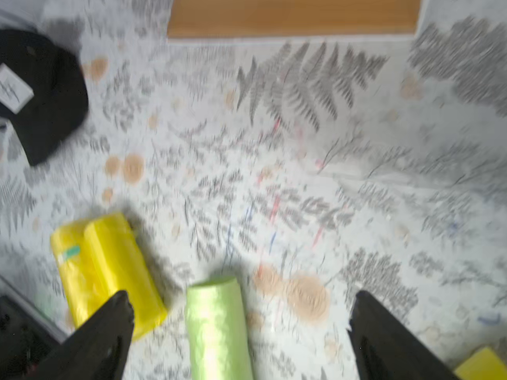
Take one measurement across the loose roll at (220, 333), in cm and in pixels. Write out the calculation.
True span ~ 5.4 cm
Edges: (188, 337), (247, 331)
Apparent span = sqrt((247 - 188)**2 + (337 - 331)**2) = 59 px
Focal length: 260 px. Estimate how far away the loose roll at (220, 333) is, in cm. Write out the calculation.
Depth = focal length * true span / apparent span = 260 * 5.4 / 59 = 23.8 cm
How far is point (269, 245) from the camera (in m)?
0.27
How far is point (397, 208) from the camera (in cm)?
22.5
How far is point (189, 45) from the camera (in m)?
0.35
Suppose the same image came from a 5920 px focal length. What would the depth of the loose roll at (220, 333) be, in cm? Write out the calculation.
Depth = focal length * true span / apparent span = 5920 * 5.4 / 59 = 541.8 cm
